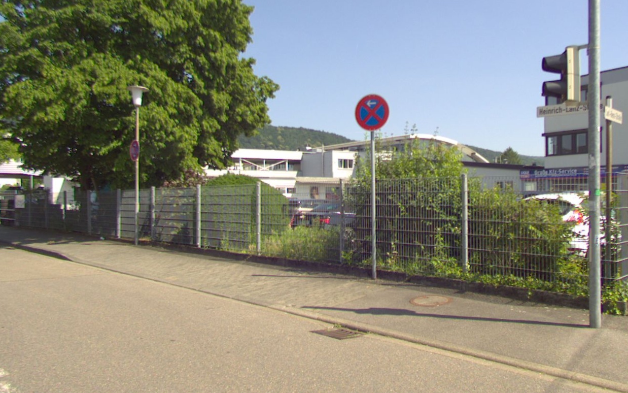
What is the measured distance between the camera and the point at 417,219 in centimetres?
832

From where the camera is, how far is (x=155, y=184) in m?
17.9

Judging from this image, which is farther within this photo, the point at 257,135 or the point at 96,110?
the point at 257,135

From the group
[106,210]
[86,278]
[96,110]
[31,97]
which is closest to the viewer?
[86,278]

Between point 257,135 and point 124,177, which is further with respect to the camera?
point 257,135

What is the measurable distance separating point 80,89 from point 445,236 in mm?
11859

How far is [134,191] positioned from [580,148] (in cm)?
4162

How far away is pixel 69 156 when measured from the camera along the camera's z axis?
1766 centimetres

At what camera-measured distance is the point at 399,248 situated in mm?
8551

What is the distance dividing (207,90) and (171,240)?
6157 mm

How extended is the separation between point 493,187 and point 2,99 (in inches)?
594

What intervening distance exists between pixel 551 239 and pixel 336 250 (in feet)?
12.8

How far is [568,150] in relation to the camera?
44.2m

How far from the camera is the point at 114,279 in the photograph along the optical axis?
999 centimetres

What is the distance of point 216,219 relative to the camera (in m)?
12.6

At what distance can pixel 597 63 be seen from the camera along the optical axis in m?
5.06

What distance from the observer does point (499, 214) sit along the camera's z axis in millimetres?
7390

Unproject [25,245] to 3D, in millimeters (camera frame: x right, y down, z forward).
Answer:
(-9257, 1530, 16947)

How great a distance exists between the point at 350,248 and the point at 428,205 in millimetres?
1678

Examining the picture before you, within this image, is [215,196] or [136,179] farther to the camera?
[136,179]

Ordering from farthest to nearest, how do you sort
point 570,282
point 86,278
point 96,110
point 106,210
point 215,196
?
1. point 106,210
2. point 96,110
3. point 215,196
4. point 86,278
5. point 570,282

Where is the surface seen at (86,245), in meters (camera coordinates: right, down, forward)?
(-6.96, 1.46, 16.06)

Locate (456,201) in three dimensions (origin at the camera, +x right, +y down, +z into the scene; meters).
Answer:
(2.28, 0.08, 7.96)
